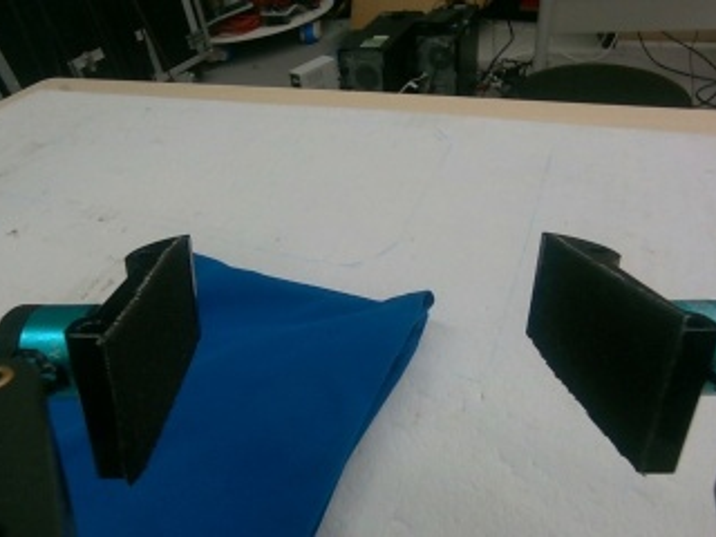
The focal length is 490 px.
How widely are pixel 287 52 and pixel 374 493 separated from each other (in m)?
2.60

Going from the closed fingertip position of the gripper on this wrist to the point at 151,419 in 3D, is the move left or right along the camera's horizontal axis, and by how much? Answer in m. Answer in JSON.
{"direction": "left", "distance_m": 0.033}

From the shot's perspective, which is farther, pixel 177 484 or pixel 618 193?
pixel 618 193

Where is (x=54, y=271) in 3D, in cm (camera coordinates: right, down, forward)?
(-21.0, 0.2, 31.8)

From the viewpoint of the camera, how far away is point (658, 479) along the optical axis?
0.609 feet

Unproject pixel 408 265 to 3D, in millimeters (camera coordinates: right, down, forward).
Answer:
(28, -2, 285)

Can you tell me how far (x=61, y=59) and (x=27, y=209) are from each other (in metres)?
1.46

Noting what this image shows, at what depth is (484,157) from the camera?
0.36 m

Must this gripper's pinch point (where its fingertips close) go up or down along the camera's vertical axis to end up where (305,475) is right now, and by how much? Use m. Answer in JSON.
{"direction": "down", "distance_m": 0.076}

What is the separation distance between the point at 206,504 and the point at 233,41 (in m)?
2.56

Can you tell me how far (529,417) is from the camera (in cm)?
20.8

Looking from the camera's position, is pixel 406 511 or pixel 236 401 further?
pixel 236 401

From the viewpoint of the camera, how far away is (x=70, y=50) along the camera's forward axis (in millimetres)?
1515

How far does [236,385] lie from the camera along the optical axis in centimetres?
22.6

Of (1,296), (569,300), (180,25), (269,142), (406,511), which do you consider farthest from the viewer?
(180,25)

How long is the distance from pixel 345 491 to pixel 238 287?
0.420ft

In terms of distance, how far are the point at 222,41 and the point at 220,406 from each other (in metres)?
2.50

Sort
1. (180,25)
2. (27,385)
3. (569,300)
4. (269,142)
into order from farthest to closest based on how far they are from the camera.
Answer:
(180,25), (269,142), (569,300), (27,385)

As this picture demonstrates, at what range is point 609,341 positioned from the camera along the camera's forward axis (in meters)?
0.09

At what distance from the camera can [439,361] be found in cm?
23.4

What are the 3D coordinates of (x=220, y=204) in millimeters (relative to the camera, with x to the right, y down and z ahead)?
(-104, -48, 358)

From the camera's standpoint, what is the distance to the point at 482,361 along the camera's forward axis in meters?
0.23

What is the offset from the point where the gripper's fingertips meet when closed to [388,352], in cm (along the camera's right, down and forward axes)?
(1.5, 3.2, 11.3)

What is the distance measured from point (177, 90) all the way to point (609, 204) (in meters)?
0.48

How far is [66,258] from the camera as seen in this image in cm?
32.9

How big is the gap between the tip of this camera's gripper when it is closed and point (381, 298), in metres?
0.15

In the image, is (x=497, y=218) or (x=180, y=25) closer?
(x=497, y=218)
